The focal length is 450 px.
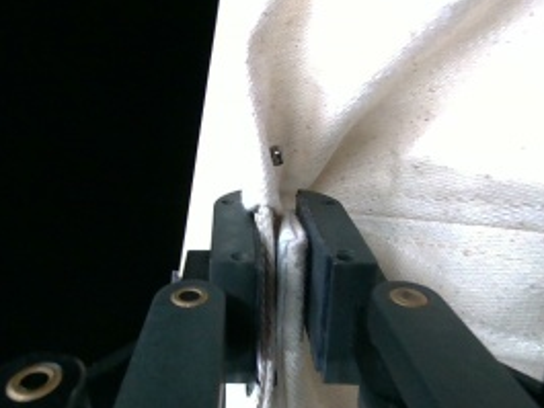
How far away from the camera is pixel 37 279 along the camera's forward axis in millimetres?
1020

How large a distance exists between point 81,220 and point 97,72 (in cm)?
35.2

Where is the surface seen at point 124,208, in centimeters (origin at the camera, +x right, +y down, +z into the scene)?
(-37.0, 1.0, 108.4)

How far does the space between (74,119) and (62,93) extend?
2.53 inches

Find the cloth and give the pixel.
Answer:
(456, 158)

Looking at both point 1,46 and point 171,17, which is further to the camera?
point 171,17

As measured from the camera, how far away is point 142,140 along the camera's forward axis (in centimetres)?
107.7

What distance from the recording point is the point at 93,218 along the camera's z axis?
1.054m

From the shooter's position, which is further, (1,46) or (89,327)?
(89,327)

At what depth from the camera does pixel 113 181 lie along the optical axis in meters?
1.061

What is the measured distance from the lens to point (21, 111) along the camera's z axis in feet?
3.063

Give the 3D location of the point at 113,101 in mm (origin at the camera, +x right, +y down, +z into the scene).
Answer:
(-377, -244, 1027)

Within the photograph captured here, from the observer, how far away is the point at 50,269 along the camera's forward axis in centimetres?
102.9

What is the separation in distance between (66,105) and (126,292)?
48.8cm

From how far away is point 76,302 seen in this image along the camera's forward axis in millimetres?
1074

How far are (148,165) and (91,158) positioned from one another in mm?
139

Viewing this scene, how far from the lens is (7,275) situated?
985 millimetres
